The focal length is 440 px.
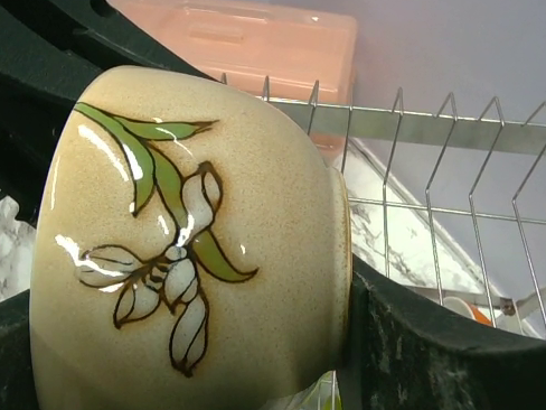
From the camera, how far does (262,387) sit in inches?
3.63

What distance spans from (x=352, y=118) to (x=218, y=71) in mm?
321

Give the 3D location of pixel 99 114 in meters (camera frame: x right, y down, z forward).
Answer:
(-0.038, -0.020, 0.093)

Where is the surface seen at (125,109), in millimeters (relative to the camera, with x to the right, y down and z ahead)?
(-33, -21, 95)

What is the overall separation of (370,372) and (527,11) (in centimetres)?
51.3

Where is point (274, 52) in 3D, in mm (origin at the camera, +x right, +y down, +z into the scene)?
(2, -215, 613)

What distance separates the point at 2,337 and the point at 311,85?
1.766 ft

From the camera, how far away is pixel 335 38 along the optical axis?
62.9 centimetres

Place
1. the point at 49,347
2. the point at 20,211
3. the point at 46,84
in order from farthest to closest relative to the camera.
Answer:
the point at 20,211 > the point at 46,84 > the point at 49,347

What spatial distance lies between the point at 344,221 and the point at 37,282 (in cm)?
6.9

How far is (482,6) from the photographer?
0.500 meters

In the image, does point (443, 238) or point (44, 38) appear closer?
point (44, 38)

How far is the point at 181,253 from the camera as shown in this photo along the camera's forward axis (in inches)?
3.44

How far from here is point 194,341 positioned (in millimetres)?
86

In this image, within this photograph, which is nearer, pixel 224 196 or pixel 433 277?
pixel 224 196

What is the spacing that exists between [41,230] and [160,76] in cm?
4.9

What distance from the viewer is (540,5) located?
447mm

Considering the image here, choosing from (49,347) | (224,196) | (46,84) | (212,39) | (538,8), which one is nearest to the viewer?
(49,347)

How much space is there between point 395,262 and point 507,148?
0.370m

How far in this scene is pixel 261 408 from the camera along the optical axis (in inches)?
3.71

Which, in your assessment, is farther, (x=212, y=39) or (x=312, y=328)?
(x=212, y=39)

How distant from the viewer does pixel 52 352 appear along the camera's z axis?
7.2cm

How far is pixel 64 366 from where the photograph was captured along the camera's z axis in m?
0.078
